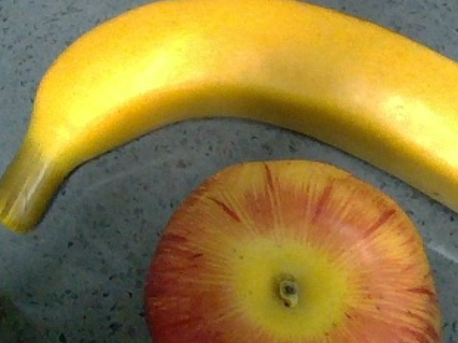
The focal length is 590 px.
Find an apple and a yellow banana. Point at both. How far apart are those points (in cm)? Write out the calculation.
Apple: pixel (292, 314), depth ≈ 11.9 cm
Yellow banana: pixel (309, 69), depth ≈ 17.4 cm
Gap in the image plane ≈ 5.8 cm
Depth gap = 17.4 − 11.9 = 5.5 cm
Distance = √(gap in the image plane² + depth gap²) = √(5.8² + 5.5²) = 8.0 cm
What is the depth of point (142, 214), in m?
0.20
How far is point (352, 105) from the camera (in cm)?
17.2
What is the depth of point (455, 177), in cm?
16.6
